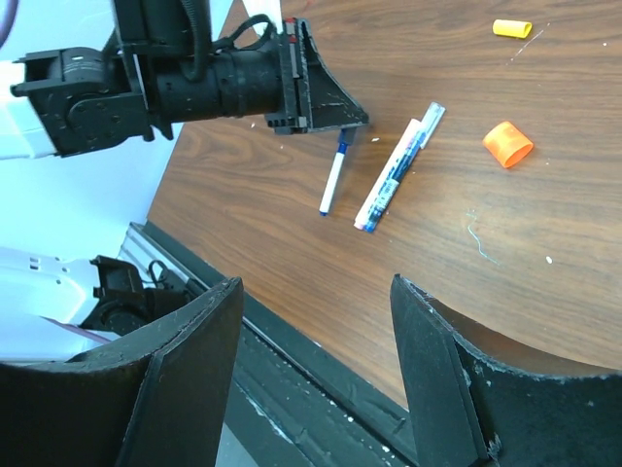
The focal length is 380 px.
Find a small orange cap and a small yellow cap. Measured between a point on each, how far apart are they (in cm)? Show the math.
Small orange cap: pixel (506, 143), depth ≈ 31.0 cm
Small yellow cap: pixel (508, 28), depth ≈ 33.8 cm
Offset across the image ≈ 11.2 cm
Depth offset = 33.8 − 31.0 = 2.8 cm
Straight-line distance = √(offset across the image² + depth offset²) = √(11.2² + 2.8²) = 11.5 cm
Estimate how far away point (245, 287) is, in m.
0.500
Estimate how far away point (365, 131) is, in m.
0.430
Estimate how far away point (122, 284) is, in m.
0.459
